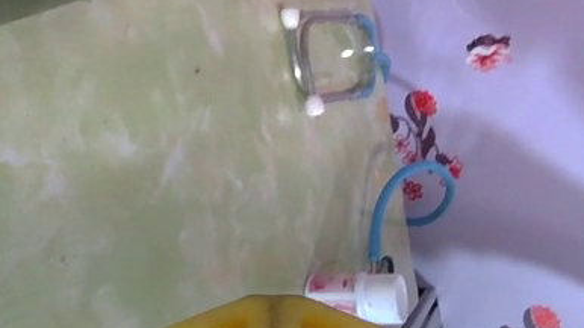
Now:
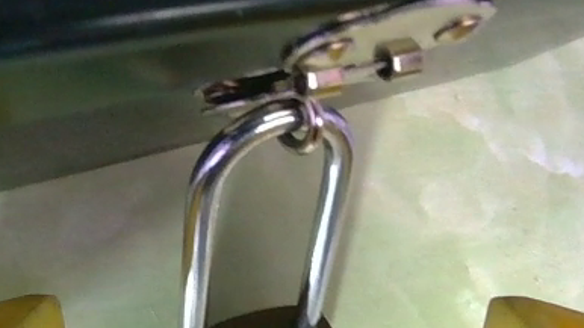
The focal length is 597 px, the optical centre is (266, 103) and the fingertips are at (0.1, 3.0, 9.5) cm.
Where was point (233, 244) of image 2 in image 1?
out of view
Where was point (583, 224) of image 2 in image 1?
[16, 215]
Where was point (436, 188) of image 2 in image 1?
out of view
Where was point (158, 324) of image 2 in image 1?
out of view
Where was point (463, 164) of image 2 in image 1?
out of view
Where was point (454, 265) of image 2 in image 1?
out of view
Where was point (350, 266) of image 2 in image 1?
out of view
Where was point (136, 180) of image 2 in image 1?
out of view
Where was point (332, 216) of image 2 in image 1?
out of view
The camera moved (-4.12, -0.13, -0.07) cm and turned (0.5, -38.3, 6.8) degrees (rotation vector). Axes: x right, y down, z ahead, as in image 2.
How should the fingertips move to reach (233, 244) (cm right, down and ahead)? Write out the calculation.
In image 1: out of view, so can't triangulate
Estimated depth: about 12.5 cm
Right of the camera = (x - centre x) * depth / focal length = (233 - 266) * 12.5 / 597 = -0.7 cm
Down from the camera = (y - centre y) * depth / focal length = (244 - 103) * 12.5 / 597 = 3.0 cm
Offset = (right, down, depth) - fingertips = (-0.7, 3.0, 12.5) - (0.1, 3.0, 9.5) = (-0.8, 0.0, 3.0) cm
Between the fingers? no
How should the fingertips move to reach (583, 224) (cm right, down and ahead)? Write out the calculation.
In image 1: (16, 215)
Lens distortion: small
Corrected for the turn = (16, 215) rotated by (-0.5, 38.3, -6.8) degrees = (447, 220)
Parallax in x = 447 - 583 = -136 px
Pixels from centre = 447 - 266 = 181 px
Depth = (focal length * move right - pixels from centre * move ahead) / parallax = (597 * (-4.12) - 181 * (-0.07)) / (-136) = (-2459.64 - (-12.67)) / (-136) = -2446.97 / (-136) = 18.0 cm
Right of the camera: about 9.7 cm
Down from the camera: about 3.7 cm
Offset = (right, down, depth) - fingertips = (9.7, 3.7, 18.0) - (0.1, 3.0, 9.5) = (9.6, 0.7, 8.5) cm
Between the fingers? no
